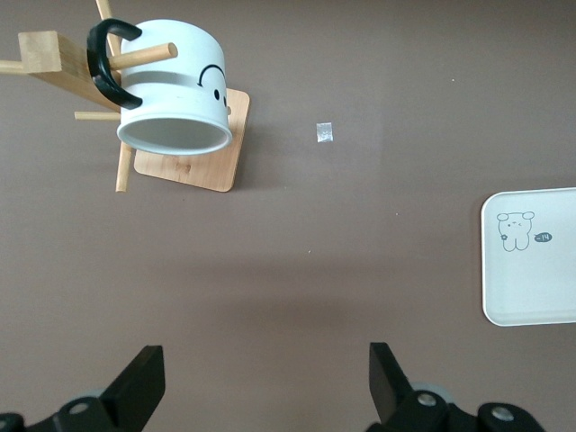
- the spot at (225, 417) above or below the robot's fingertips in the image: Below
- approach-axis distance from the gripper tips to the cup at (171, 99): 11.5 cm
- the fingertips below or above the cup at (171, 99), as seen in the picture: Below
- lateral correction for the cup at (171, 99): Left
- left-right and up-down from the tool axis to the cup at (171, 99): Left 8.2 cm, up 14.5 cm
